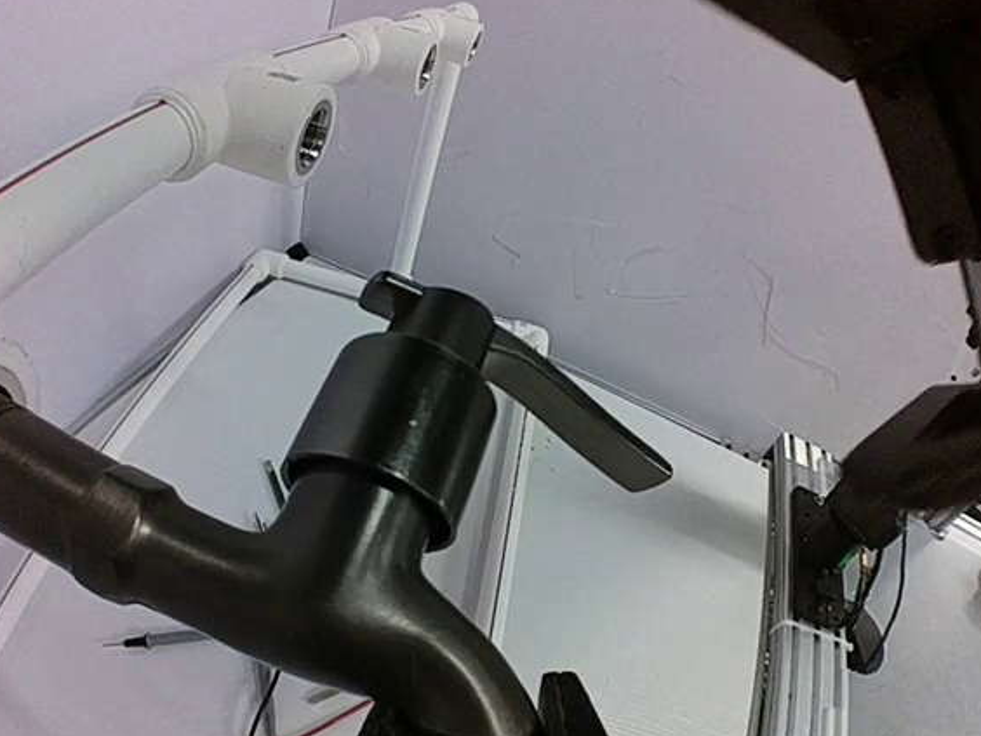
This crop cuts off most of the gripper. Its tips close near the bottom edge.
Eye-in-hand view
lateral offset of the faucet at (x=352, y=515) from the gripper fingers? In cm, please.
1.8 cm left
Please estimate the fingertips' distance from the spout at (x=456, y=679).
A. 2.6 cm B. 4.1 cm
A
